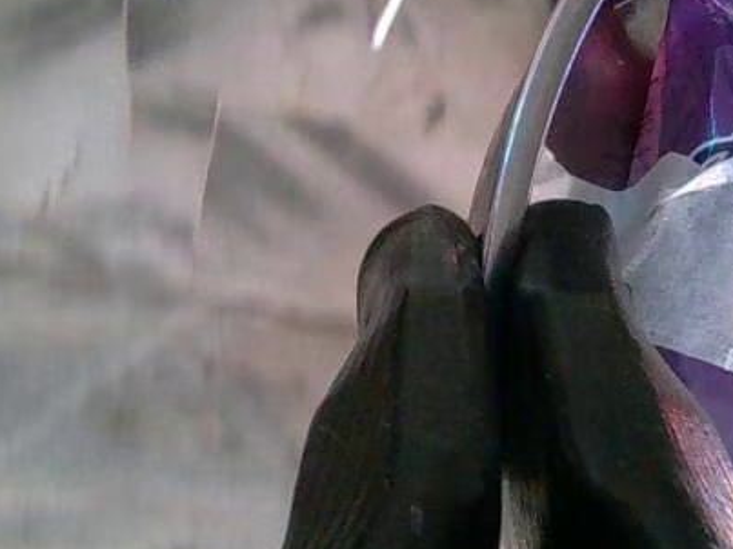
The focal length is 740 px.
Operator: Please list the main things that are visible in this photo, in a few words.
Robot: Two dark gripper fingers, a curved shiny rim, purple packaging, a whitish sheet-like piece, a pale surface
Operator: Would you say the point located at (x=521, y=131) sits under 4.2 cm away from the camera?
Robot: no
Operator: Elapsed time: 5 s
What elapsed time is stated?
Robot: The stated elapsed time is 5 s.
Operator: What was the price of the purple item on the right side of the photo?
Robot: The price of the purple item cannot be determined from the photo.
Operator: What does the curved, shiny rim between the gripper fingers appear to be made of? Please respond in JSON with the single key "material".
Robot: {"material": "metal or clear plastic"}
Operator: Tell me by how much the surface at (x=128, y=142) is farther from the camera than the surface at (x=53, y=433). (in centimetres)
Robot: 20.0 cm
